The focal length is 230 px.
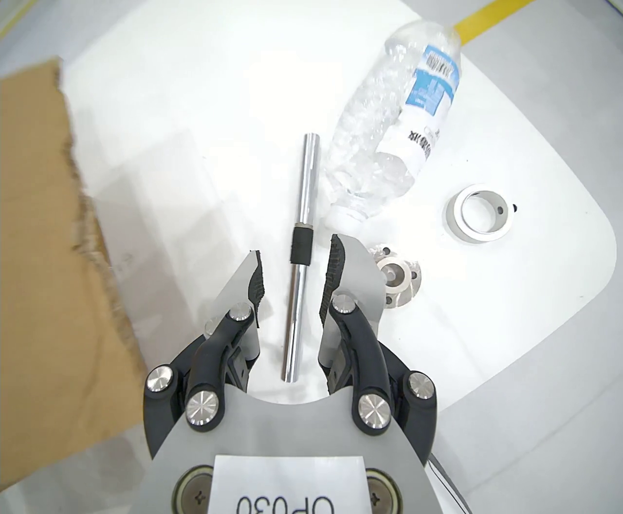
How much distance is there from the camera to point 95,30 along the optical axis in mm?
1181

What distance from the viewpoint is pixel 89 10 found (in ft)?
4.011

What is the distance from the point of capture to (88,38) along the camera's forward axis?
1.180 m

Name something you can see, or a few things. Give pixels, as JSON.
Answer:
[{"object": "small metal flange", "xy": [399, 275]}, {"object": "metal ring", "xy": [482, 212]}, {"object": "metal rod", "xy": [305, 185]}, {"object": "white table", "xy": [194, 97]}, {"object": "crushed clear bottle", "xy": [389, 136]}]

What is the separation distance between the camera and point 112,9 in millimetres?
1184

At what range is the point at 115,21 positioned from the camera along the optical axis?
1.164m

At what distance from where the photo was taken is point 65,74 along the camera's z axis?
1155mm
